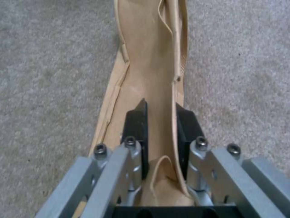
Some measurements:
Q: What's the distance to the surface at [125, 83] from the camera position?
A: Close to 162 millimeters.
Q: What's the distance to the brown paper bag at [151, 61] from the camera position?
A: Close to 144 millimeters.
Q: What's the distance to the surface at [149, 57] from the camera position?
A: Close to 146 millimeters.
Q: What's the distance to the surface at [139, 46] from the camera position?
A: Close to 154 millimeters.
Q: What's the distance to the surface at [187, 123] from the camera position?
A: Close to 99 millimeters.
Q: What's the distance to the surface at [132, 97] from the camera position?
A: Close to 155 millimeters.
